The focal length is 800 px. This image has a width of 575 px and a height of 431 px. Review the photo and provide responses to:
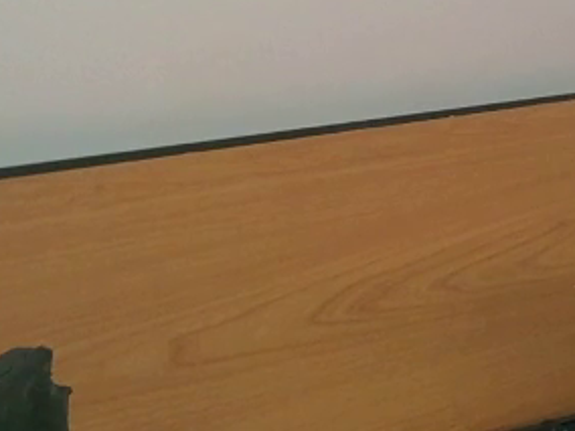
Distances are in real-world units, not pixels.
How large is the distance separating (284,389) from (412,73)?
1.179ft

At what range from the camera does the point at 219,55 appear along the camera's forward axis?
26.09 inches

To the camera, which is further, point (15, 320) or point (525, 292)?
point (525, 292)

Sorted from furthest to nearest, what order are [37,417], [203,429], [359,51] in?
[359,51], [203,429], [37,417]

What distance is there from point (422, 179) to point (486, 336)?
17.3 cm

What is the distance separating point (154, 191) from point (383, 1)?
25.2 cm

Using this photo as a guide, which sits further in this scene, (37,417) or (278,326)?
(278,326)

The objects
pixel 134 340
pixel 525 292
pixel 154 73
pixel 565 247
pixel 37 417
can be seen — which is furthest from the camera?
pixel 154 73

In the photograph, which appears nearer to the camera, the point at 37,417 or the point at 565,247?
the point at 37,417

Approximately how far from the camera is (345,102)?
29.06 inches

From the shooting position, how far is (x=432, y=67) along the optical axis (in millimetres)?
742

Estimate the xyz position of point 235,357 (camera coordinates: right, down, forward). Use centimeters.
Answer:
(-3.0, 8.6, 51.6)

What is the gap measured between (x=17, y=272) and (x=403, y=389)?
26.6 centimetres

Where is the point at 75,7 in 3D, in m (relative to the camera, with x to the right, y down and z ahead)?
(-0.155, -0.155, 0.597)

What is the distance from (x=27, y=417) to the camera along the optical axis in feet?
0.291

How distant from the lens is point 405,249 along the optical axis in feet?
1.962

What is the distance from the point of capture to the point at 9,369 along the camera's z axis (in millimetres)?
88

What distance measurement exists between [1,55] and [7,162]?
0.100 meters

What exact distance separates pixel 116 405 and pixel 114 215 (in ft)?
0.545

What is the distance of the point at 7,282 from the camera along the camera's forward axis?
553 millimetres

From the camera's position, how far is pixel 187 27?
0.636 metres

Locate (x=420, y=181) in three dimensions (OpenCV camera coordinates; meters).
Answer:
(0.112, -0.029, 0.663)

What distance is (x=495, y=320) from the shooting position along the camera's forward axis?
549mm
